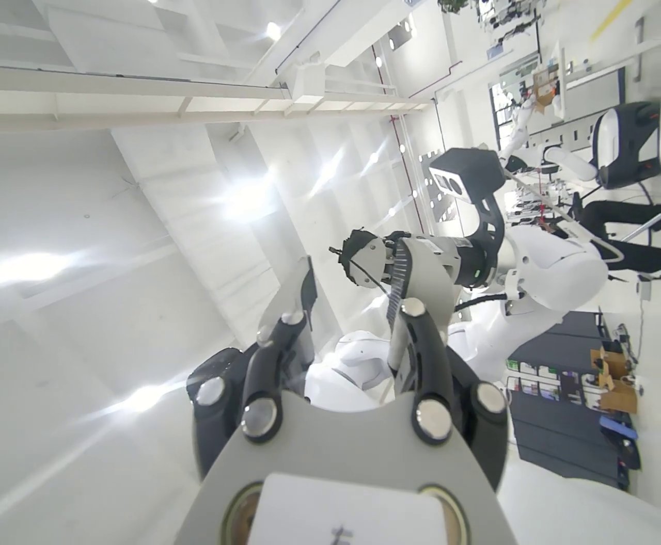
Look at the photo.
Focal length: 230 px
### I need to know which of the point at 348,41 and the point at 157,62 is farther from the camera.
point at 348,41

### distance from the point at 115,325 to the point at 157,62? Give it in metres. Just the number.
2.50

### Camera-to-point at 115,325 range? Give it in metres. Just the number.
2.19

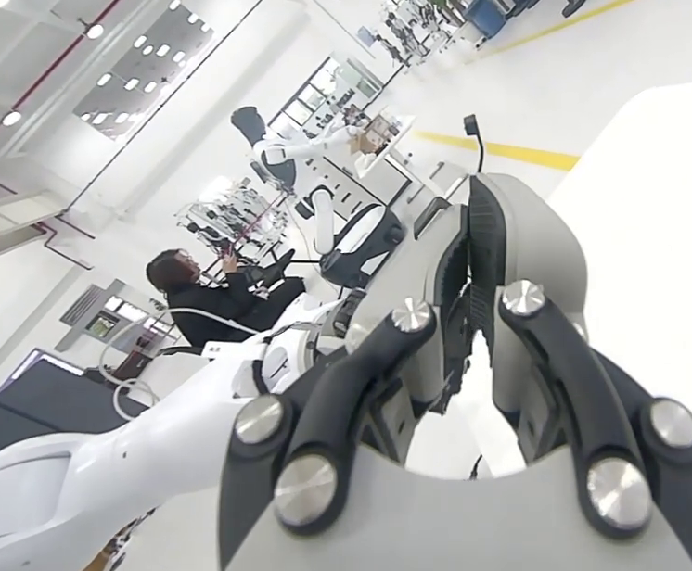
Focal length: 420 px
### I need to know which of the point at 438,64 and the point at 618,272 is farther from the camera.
point at 438,64

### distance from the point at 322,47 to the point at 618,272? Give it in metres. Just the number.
6.76

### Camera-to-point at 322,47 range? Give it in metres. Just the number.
6.10

